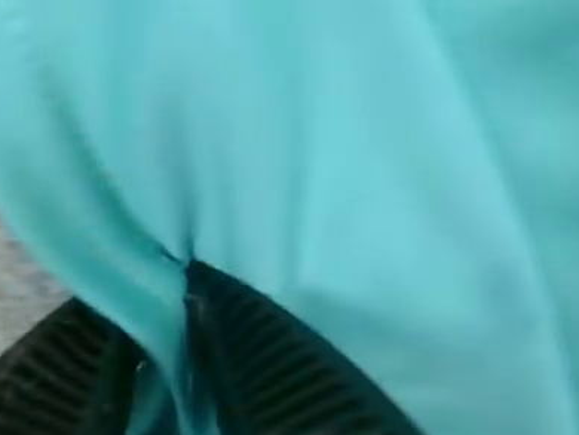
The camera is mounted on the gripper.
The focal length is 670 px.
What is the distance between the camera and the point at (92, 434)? 3.5 inches
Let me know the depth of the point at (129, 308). 4.3 inches
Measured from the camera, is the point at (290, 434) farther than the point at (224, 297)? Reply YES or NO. NO
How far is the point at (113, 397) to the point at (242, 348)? 0.8 inches
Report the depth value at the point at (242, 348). 4.0 inches
